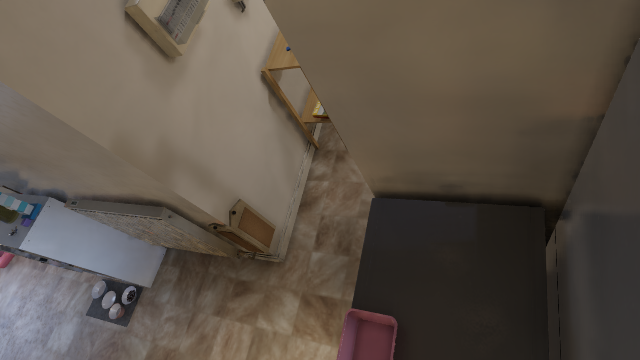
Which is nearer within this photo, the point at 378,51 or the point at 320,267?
the point at 378,51

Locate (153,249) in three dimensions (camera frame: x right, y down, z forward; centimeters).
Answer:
(-123.0, 51.3, 263.0)

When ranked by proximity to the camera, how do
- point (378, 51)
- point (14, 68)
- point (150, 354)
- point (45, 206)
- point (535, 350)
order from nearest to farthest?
1. point (378, 51)
2. point (535, 350)
3. point (14, 68)
4. point (45, 206)
5. point (150, 354)

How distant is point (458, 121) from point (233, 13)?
140.8 centimetres

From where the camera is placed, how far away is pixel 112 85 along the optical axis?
1250 millimetres

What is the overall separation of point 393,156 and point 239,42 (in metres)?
1.20

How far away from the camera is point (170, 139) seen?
4.866 ft

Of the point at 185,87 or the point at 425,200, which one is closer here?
the point at 425,200

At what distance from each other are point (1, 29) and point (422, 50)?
110.8 centimetres

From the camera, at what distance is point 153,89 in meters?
1.40

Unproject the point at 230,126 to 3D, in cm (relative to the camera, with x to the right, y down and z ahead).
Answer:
(-45.7, -27.3, 181.9)

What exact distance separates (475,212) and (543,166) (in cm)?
26.4

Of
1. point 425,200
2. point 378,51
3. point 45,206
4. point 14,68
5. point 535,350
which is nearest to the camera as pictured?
point 378,51

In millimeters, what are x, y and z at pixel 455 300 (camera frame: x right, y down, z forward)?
(403, 358, 1058)

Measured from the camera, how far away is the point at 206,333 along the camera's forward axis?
227.1 centimetres

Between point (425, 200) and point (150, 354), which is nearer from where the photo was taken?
point (425, 200)

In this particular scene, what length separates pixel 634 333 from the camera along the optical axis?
53.3 centimetres

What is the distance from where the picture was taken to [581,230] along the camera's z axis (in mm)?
861

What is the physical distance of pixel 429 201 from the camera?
48.62 inches

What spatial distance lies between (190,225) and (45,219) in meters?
0.87

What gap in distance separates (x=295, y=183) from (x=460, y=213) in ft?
4.66

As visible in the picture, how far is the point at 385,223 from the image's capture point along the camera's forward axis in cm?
125.7

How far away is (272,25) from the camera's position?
6.986 ft
